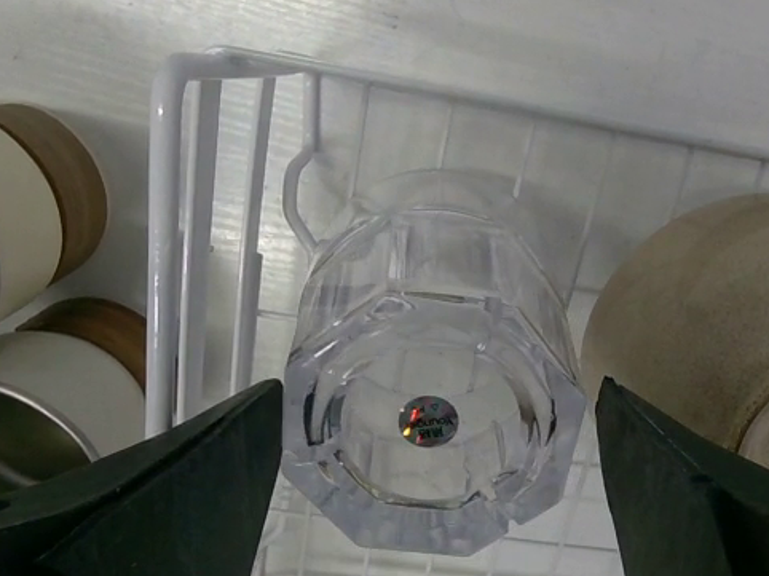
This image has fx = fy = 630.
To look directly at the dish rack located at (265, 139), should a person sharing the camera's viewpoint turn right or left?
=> left
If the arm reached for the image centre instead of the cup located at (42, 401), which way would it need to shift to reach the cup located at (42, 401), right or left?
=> left
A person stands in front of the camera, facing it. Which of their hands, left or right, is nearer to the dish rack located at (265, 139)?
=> right
